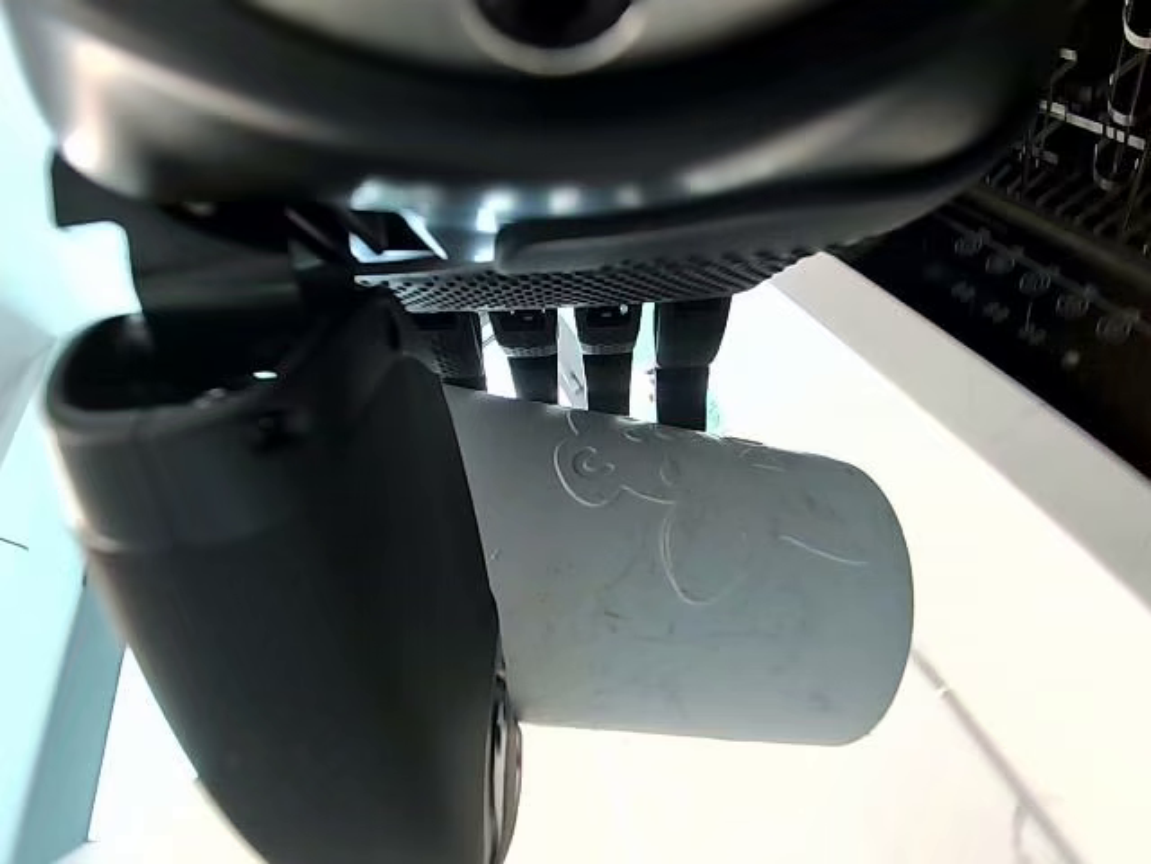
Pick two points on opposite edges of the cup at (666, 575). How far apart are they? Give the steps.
Actual span ≈ 5.4 cm
Edges: (639, 731), (692, 433)
Span in pixels = √((692 − 639)² + (731 − 433)²) = 303 px
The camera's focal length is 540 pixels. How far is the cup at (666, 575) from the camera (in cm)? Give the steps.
Depth = focal length × actual span / span in pixels = 540 × 5.4 / 303 = 9.6 cm
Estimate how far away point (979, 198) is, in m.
0.375
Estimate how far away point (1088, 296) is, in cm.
31.0
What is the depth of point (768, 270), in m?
0.073
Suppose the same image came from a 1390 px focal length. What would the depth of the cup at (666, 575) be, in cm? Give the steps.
Depth = focal length × actual span / span in pixels = 1390 × 5.4 / 303 = 24.8 cm
